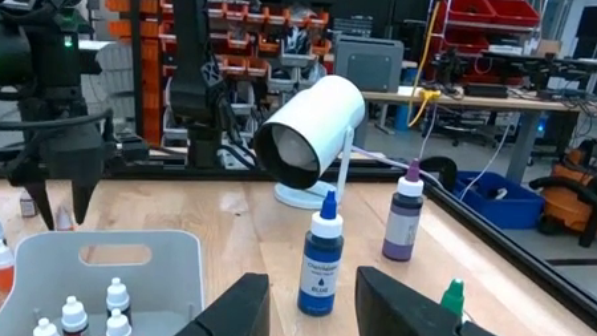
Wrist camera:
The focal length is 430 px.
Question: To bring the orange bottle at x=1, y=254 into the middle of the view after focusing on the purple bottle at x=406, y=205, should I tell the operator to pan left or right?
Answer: left

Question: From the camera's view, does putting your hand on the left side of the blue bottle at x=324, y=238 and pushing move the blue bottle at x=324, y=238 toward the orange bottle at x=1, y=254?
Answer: no

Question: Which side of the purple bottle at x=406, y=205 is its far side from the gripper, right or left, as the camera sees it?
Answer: right

